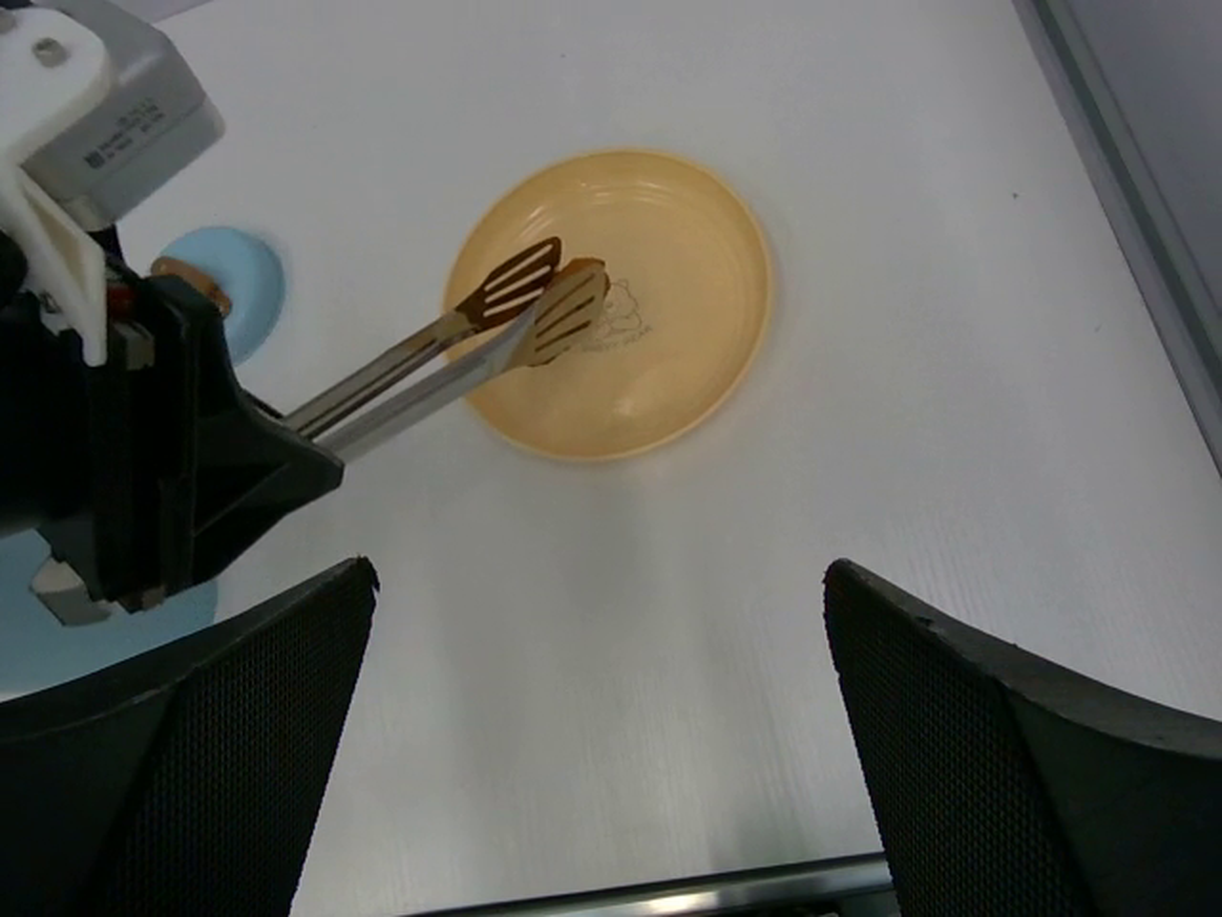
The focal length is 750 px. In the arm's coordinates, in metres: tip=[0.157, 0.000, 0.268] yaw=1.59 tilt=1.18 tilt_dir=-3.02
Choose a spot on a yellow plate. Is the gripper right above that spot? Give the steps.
Yellow plate: at (673, 344)
Going straight down, the gripper lands at: (717, 644)
Offset right in the picture ≈ -0.018 m
Offset up in the picture ≈ 0.171 m
Picture right, in the arm's axes = (cos(yaw), sin(yaw)) = (cos(1.59), sin(1.59)) = (-0.019, 1.000)
Picture up, in the arm's axes = (-sin(yaw), cos(yaw)) = (-1.000, -0.019)
Move = offset right × picture right + offset up × picture up = -0.018 × (-0.019, 1.000) + 0.171 × (-1.000, -0.019) = (-0.171, -0.021) m
Goal = tip + move = (0.157, 0.000) + (-0.171, -0.021) = (-0.014, -0.021) m
Distance to move = √((-0.171)² + (-0.021)²) = 0.172 m
Lined up (within 0.02 m)? 0.172 ≥ 0.02, so no
